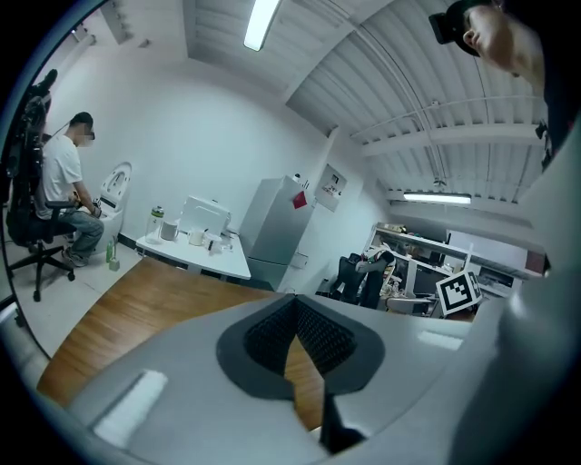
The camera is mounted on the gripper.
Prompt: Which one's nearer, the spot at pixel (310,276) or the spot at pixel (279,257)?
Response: The spot at pixel (279,257).

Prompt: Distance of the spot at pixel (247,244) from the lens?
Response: 1.33 m.

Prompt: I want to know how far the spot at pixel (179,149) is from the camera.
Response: 1.18 m.

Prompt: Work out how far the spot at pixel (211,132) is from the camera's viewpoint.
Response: 1.29 m.

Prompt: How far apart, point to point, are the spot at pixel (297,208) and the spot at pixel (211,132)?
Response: 1.39 m.

